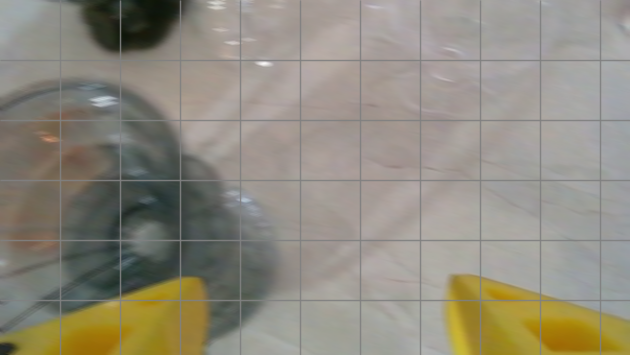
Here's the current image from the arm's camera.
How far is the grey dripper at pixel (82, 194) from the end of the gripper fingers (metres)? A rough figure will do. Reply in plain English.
Distance from the fingertips to the grey dripper at pixel (82, 194): 0.14 m.
